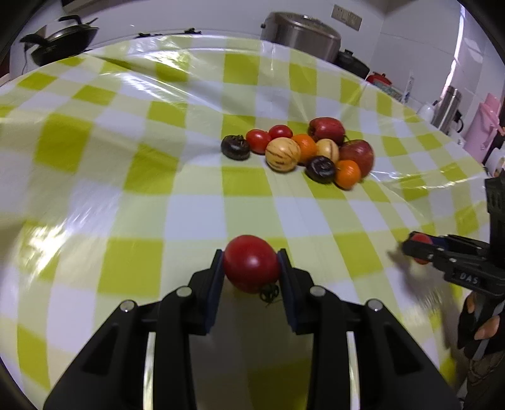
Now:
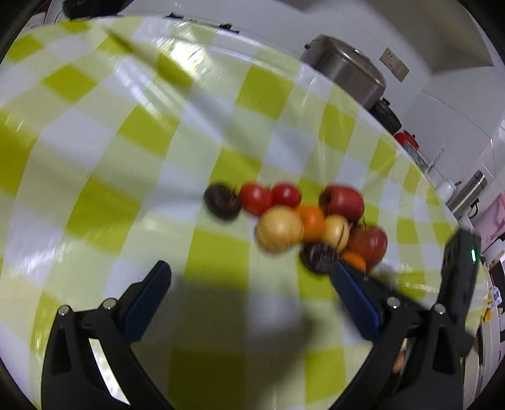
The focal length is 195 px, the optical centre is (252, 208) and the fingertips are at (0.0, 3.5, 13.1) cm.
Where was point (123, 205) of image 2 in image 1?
[166, 160]
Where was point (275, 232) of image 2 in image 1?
[279, 153]
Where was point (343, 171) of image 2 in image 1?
[319, 109]
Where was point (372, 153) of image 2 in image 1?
[339, 90]
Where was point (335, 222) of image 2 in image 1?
[324, 143]
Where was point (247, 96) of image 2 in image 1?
[229, 74]
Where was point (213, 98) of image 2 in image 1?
[206, 83]
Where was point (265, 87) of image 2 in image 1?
[240, 65]
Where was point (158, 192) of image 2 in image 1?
[188, 150]
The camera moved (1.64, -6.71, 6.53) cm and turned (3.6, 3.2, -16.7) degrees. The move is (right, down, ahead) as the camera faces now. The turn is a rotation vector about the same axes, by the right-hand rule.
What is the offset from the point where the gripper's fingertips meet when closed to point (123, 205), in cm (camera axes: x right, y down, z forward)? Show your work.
Same point in image 1: (166, 160)
Lens distortion: too large to triangulate
Depth by eye ≈ 14.0 cm
Right of the camera ≈ -11.0 cm
Down from the camera ≈ -0.2 cm
Offset = (right, down, depth) - fingertips = (-11.0, -0.2, 14.0) - (0.0, 3.5, 13.1) = (-11.0, -3.7, 0.9) cm
Is that point where the fingertips would close? no
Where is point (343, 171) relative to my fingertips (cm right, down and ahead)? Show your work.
Same point in image 1: (319, 109)
Lens distortion: too large to triangulate
Depth by eye ≈ 26.0 cm
Right of the camera ≈ 13.2 cm
Down from the camera ≈ -5.3 cm
Offset = (right, down, depth) - fingertips = (13.2, -5.3, 26.0) - (0.0, 3.5, 13.1) = (13.2, -8.8, 12.9) cm
Is that point where the fingertips would close? no
